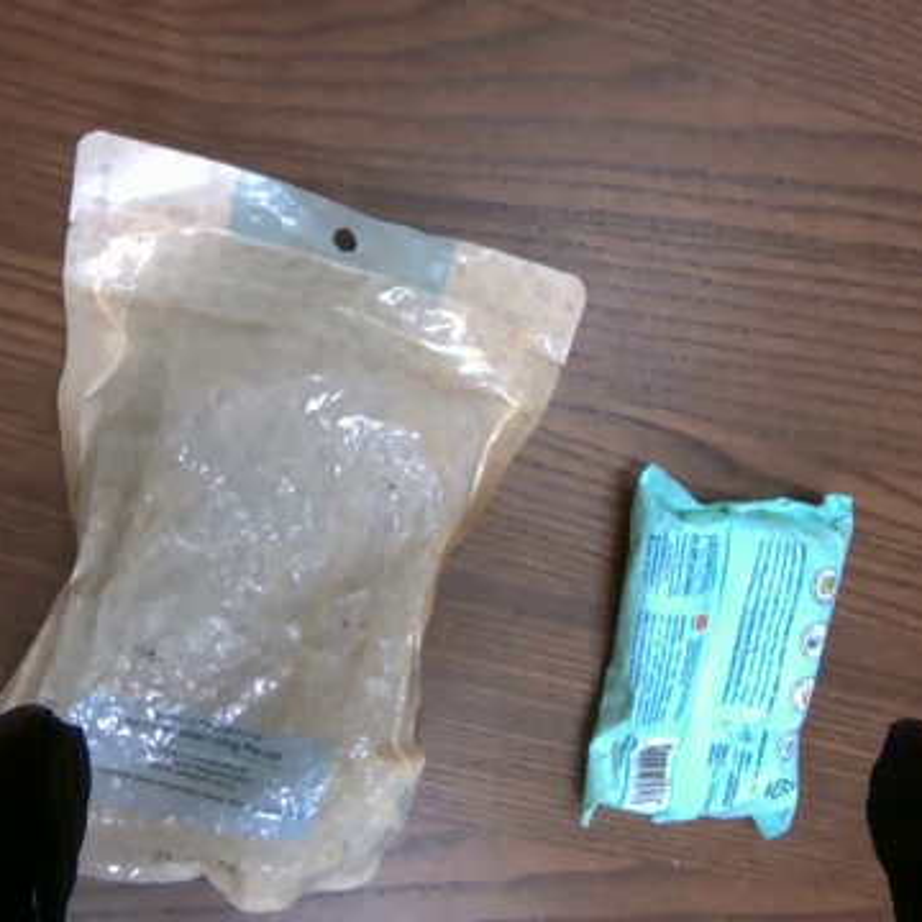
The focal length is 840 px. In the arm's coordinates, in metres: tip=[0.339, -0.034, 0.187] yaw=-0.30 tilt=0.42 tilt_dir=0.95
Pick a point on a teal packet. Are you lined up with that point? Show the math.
Teal packet: at (736, 562)
Where the gripper would land: (389, 544)
Error right in the image ~ 0.114 m
Error up in the image ~ -0.008 m
Image right, in the arm's axes = (cos(yaw), sin(yaw)) = (cos(-0.30), sin(-0.30)) = (0.955, -0.296)
Image up, in the arm's axes = (-sin(yaw), cos(yaw)) = (0.296, 0.955)
Move = error right * image right + error up * image up = 0.114 * (0.955, -0.296) + (-0.008) * (0.296, 0.955) = (0.107, -0.041) m
Target = tip + move = (0.339, -0.034) + (0.107, -0.041) = (0.446, -0.075) m
Length of the move = sqrt(0.107**2 + (-0.041)**2) = 0.115 m
Lined up (within 0.02 m)? 0.115 >= 0.02, so no
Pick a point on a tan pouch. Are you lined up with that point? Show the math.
Tan pouch: at (321, 349)
Where the gripper would land: (389, 544)
Error right in the image ~ -0.021 m
Error up in the image ~ 0.060 m
Image right, in the arm's axes = (cos(yaw), sin(yaw)) = (cos(-0.30), sin(-0.30)) = (0.955, -0.296)
Image up, in the arm's axes = (-sin(yaw), cos(yaw)) = (0.296, 0.955)
Move = error right * image right + error up * image up = -0.021 * (0.955, -0.296) + 0.060 * (0.296, 0.955) = (-0.002, 0.064) m
Target = tip + move = (0.339, -0.034) + (-0.002, 0.064) = (0.337, 0.030) m
Length of the move = sqrt((-0.002)**2 + 0.064**2) = 0.064 m
Lined up (within 0.02 m)? 0.064 >= 0.02, so no
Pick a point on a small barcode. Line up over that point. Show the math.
Small barcode: at (651, 772)
Where the gripper would land: (389, 544)
Error right in the image ~ 0.092 m
Error up in the image ~ -0.083 m
Image right, in the arm's axes = (cos(yaw), sin(yaw)) = (cos(-0.30), sin(-0.30)) = (0.955, -0.296)
Image up, in the arm's axes = (-sin(yaw), cos(yaw)) = (0.296, 0.955)
Move = error right * image right + error up * image up = 0.092 * (0.955, -0.296) + (-0.083) * (0.296, 0.955) = (0.063, -0.106) m
Target = tip + move = (0.339, -0.034) + (0.063, -0.106) = (0.402, -0.140) m
Length of the move = sqrt(0.063**2 + (-0.106)**2) = 0.123 m
Lined up to begin with (within 0.02 m)? 0.123 >= 0.02, so no
